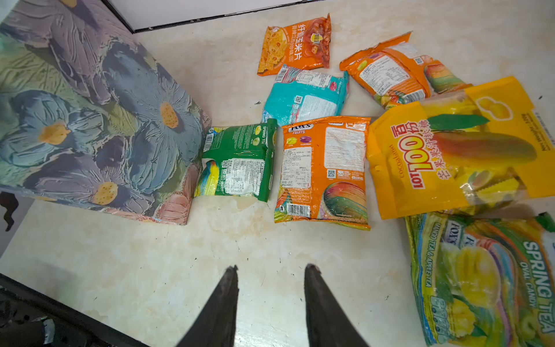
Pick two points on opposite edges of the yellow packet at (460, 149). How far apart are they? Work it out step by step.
True size ≈ 13.5 cm
Opposite edges: (447, 94), (476, 213)
Size in the image = √((476 − 447)² + (213 − 94)²) = 122 px
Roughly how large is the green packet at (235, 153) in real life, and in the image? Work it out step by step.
True size ≈ 12.0 cm
Opposite edges: (232, 195), (238, 126)
Size in the image = √((238 − 232)² + (195 − 126)²) = 69 px
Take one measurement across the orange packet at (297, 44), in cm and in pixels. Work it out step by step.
True size ≈ 14.8 cm
Opposite edges: (262, 49), (330, 40)
Size in the image = √((330 − 262)² + (49 − 40)²) = 69 px
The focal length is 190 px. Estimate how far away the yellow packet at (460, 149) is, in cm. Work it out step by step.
Distance from the camera = focal length × true size / size in the image = 190 × 13.5 / 122 = 21.0 cm
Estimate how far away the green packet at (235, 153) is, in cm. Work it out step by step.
Distance from the camera = focal length × true size / size in the image = 190 × 12.0 / 69 = 33.0 cm
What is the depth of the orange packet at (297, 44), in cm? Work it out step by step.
Distance from the camera = focal length × true size / size in the image = 190 × 14.8 / 69 = 40.8 cm
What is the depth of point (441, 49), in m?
0.341
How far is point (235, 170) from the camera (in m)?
0.319
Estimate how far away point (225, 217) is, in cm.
32.9
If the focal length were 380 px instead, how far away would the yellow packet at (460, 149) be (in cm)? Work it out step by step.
Distance from the camera = focal length × true size / size in the image = 380 × 13.5 / 122 = 42.0 cm
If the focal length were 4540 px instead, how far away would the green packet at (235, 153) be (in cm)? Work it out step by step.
Distance from the camera = focal length × true size / size in the image = 4540 × 12.0 / 69 = 789.6 cm
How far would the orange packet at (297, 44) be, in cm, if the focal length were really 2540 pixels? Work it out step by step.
Distance from the camera = focal length × true size / size in the image = 2540 × 14.8 / 69 = 544.8 cm
